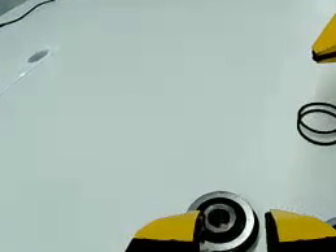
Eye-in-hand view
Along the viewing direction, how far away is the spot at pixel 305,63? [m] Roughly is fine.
0.28 metres.

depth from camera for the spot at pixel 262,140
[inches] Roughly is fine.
9 inches.

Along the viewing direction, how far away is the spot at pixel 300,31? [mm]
338 millimetres.

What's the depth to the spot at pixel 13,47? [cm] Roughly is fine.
51 centimetres.

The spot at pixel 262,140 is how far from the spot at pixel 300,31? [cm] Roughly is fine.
22 centimetres.

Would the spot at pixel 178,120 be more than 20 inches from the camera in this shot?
No.

